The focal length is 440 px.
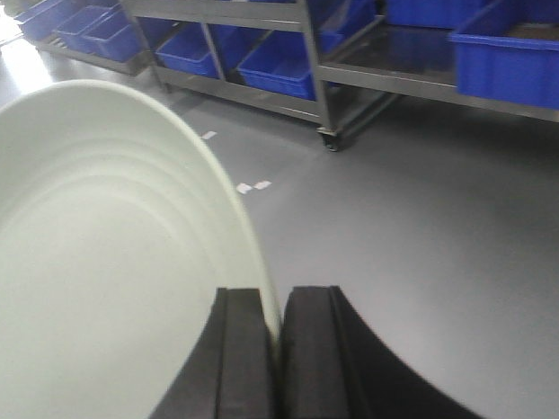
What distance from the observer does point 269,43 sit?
2.102 meters

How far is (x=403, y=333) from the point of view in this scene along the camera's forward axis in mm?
1163

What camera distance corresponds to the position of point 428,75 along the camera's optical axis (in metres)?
1.358

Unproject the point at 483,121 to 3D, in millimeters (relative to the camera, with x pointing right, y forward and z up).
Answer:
(812, 1772, 350)

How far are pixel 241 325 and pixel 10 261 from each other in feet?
0.511

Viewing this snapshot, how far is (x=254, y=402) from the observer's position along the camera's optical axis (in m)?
0.079

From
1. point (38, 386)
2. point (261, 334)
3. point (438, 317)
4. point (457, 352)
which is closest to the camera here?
point (261, 334)

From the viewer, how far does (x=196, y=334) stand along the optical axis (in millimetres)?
166

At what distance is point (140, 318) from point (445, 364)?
105.4 centimetres

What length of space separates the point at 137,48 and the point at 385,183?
1.847m

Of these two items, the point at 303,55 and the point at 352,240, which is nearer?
the point at 352,240

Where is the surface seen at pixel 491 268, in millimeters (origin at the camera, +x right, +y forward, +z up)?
(587, 1249, -163)

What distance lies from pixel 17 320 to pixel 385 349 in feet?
0.573

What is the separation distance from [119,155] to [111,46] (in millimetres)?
2741

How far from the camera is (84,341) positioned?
7.68 inches

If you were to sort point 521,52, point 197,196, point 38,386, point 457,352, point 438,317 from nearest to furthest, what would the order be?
point 197,196
point 38,386
point 521,52
point 457,352
point 438,317

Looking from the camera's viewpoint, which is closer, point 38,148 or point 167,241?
point 167,241

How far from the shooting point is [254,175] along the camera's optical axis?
6.083ft

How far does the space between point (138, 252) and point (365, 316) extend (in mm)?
1113

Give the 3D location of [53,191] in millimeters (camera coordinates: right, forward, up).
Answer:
(-109, 215, 9)

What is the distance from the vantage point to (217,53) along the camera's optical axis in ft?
6.946

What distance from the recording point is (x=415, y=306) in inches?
47.81
